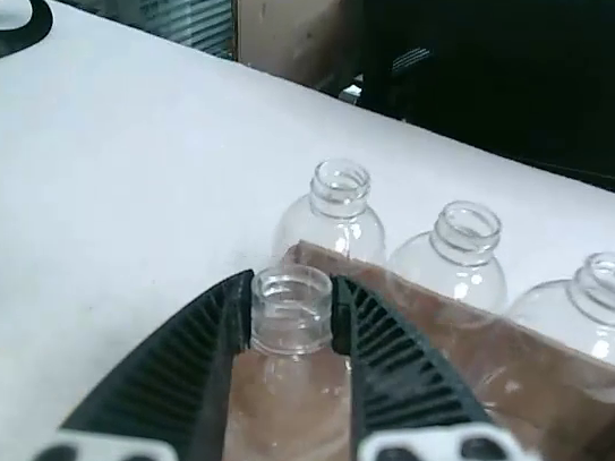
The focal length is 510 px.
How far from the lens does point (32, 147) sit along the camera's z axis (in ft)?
1.12

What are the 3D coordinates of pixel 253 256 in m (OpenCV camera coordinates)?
(-0.031, 0.015, 0.292)

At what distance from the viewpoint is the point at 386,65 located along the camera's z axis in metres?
0.59

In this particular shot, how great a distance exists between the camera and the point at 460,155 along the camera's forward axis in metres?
0.40

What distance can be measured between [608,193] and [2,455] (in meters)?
0.41

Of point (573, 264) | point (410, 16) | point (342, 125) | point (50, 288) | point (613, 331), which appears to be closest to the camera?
point (613, 331)

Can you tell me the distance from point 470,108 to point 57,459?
21.26 inches

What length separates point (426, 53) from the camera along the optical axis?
537 mm

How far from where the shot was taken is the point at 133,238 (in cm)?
29.0

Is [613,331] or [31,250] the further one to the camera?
[31,250]

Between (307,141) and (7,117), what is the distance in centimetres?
21.7

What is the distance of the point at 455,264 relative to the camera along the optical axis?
0.16 m

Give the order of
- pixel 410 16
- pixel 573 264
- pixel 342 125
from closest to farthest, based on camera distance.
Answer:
pixel 573 264 < pixel 342 125 < pixel 410 16

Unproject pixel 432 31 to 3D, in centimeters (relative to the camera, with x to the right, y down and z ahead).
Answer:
(12.6, -20.1, 51.5)

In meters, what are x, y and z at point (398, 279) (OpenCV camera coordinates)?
(0.031, 0.017, 0.175)

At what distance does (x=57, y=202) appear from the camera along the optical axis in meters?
0.30

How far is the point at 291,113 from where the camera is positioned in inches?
16.59

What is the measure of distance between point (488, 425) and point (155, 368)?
5.9 centimetres

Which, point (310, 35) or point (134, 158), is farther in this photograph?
point (310, 35)

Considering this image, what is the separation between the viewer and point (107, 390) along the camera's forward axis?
91 millimetres

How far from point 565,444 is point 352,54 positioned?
150.1 cm

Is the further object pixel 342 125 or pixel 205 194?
pixel 342 125

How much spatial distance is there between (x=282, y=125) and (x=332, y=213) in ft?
0.83
